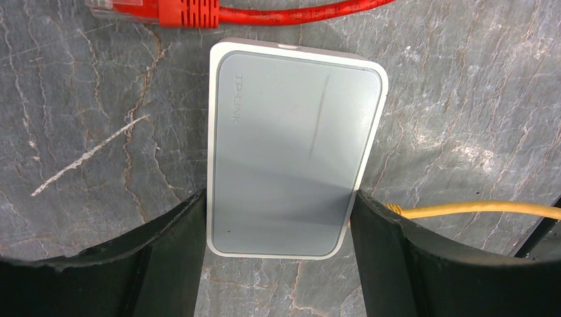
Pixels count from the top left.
camera range to the point at (260,57): 4.0 in
straight-line distance the point at (250,140) to the white switch at (294,152): 0.8 in
depth at the white switch at (294,152): 4.8 in
true distance the point at (339,227) to the point at (260,57): 3.5 in
